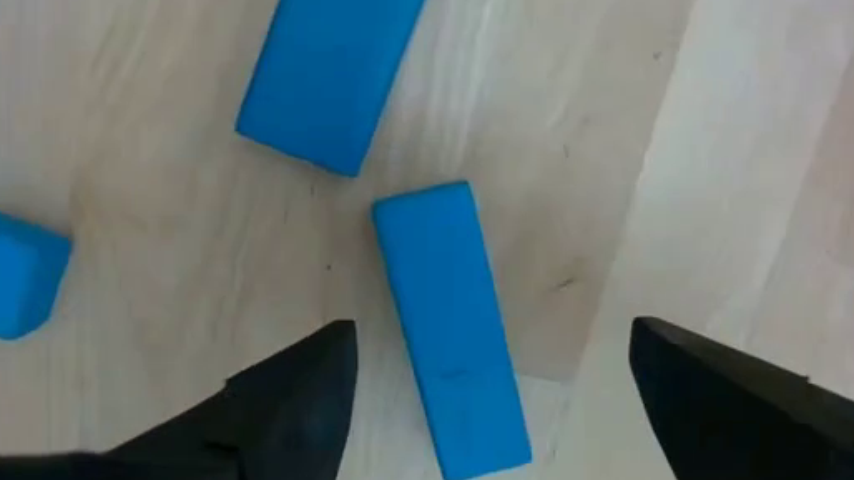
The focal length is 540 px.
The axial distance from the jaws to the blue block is 0.7 inches.
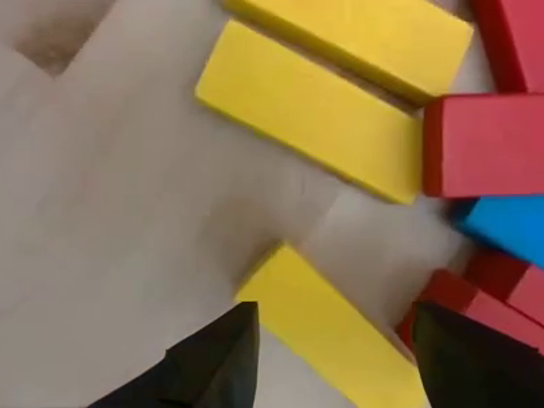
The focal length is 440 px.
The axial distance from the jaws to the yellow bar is 1.1 inches.
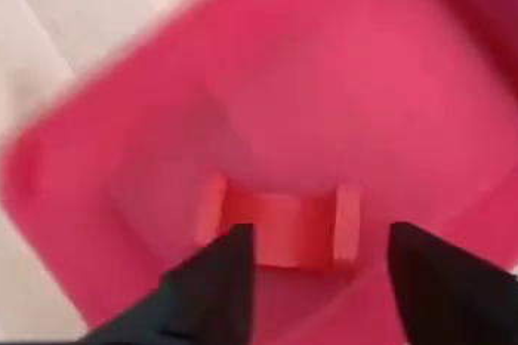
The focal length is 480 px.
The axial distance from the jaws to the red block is 3.0 inches.
